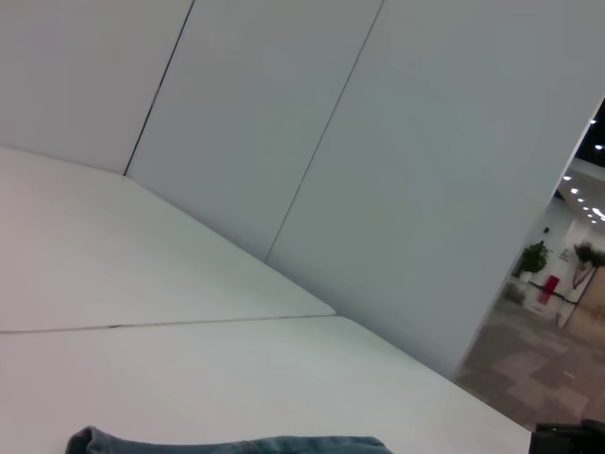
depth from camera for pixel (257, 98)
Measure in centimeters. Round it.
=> Roughly 110 cm.
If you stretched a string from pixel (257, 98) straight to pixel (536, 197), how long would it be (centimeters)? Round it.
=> Somewhere around 53 cm.
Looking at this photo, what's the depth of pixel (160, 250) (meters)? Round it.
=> Estimated at 0.84 m.
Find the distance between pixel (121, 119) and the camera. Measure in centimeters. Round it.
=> It's 116 cm away.
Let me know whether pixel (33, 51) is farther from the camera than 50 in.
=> Nope
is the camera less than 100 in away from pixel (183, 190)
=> Yep
